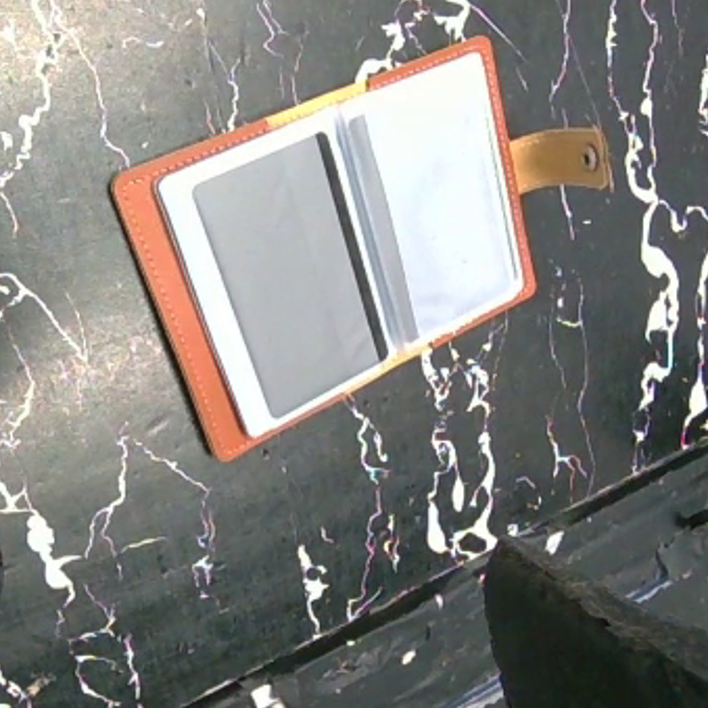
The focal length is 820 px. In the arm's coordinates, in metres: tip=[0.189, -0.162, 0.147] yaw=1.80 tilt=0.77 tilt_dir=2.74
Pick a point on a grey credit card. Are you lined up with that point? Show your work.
Grey credit card: at (274, 214)
Going straight down, the gripper lands at: (37, 398)
Error right in the image ≈ 0.080 m
Error up in the image ≈ 0.057 m
Image right, in the arm's axes = (cos(yaw), sin(yaw)) = (cos(1.80), sin(1.80)) = (-0.227, 0.974)
Image up, in the arm's axes = (-sin(yaw), cos(yaw)) = (-0.974, -0.227)
Move = error right × image right + error up × image up = 0.080 × (-0.227, 0.974) + 0.057 × (-0.974, -0.227) = (-0.074, 0.065) m
New position = tip + move = (0.189, -0.162) + (-0.074, 0.065) = (0.115, -0.097) m
Distance to move = √((-0.074)² + 0.065²) = 0.098 m
Lined up (within 0.02 m)? 0.098 ≥ 0.02, so no
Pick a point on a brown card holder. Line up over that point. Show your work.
Brown card holder: at (567, 157)
Going straight down, the gripper lands at: (37, 398)
Error right in the image ≈ 0.202 m
Error up in the image ≈ 0.078 m
Image right, in the arm's axes = (cos(yaw), sin(yaw)) = (cos(1.80), sin(1.80)) = (-0.227, 0.974)
Image up, in the arm's axes = (-sin(yaw), cos(yaw)) = (-0.974, -0.227)
Move = error right × image right + error up × image up = 0.202 × (-0.227, 0.974) + 0.078 × (-0.974, -0.227) = (-0.122, 0.179) m
New position = tip + move = (0.189, -0.162) + (-0.122, 0.179) = (0.067, 0.017) m
Distance to move = √((-0.122)² + 0.179²) = 0.217 m
Lined up before the move (within 0.02 m)? 0.217 ≥ 0.02, so no
